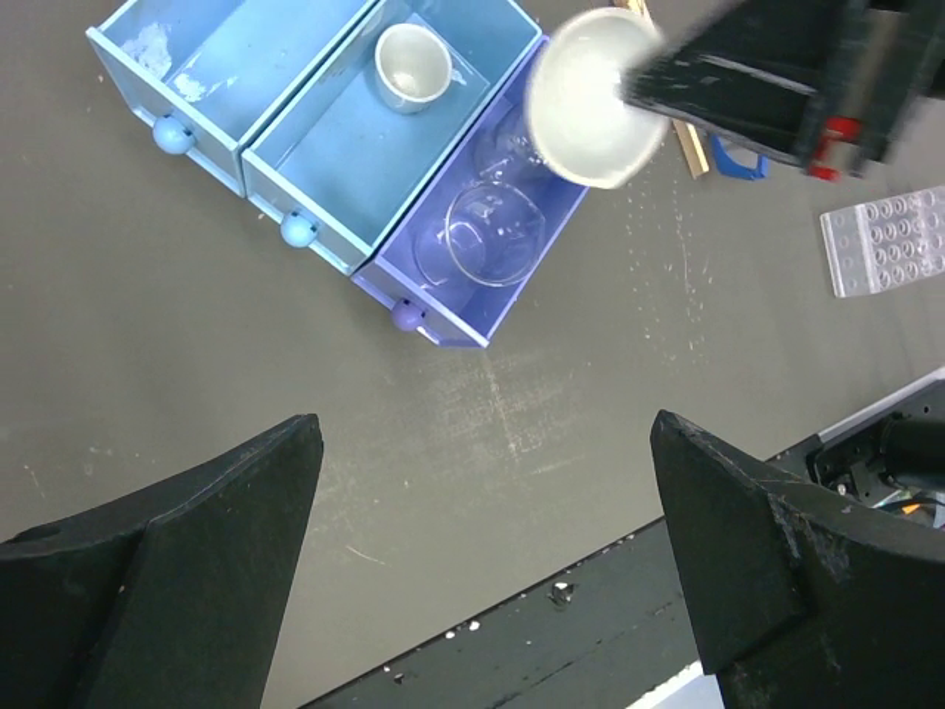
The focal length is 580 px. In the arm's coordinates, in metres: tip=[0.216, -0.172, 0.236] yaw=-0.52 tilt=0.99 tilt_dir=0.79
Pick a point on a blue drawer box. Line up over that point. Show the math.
Blue drawer box: at (340, 166)
Where the gripper would land: (355, 408)
Error right in the picture ≈ -0.013 m
Error up in the picture ≈ 0.148 m
Picture right, in the arm's axes = (cos(yaw), sin(yaw)) = (cos(-0.52), sin(-0.52)) = (0.868, -0.497)
Picture up, in the arm's axes = (-sin(yaw), cos(yaw)) = (0.497, 0.868)
Move = error right × picture right + error up × picture up = -0.013 × (0.868, -0.497) + 0.148 × (0.497, 0.868) = (0.062, 0.135) m
New position = tip + move = (0.216, -0.172) + (0.062, 0.135) = (0.278, -0.037) m
Length of the move = √(0.062² + 0.135²) = 0.149 m
Already lined up (within 0.02 m)? 0.149 ≥ 0.02, so no
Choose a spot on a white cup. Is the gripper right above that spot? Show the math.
White cup: at (411, 58)
Where the gripper would land: (355, 408)
Error right in the picture ≈ 0.022 m
Error up in the picture ≈ 0.205 m
Picture right, in the arm's axes = (cos(yaw), sin(yaw)) = (cos(-0.52), sin(-0.52)) = (0.868, -0.497)
Picture up, in the arm's axes = (-sin(yaw), cos(yaw)) = (0.497, 0.868)
Move = error right × picture right + error up × picture up = 0.022 × (0.868, -0.497) + 0.205 × (0.497, 0.868) = (0.121, 0.167) m
New position = tip + move = (0.216, -0.172) + (0.121, 0.167) = (0.337, -0.005) m
Length of the move = √(0.121² + 0.167²) = 0.206 m
Lined up (within 0.02 m)? 0.206 ≥ 0.02, so no
